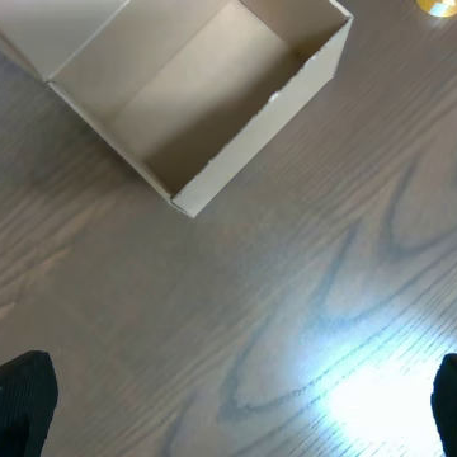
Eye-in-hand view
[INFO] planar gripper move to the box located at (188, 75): 2.0 inches left and 1.2 inches up
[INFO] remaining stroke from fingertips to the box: 14.2 inches
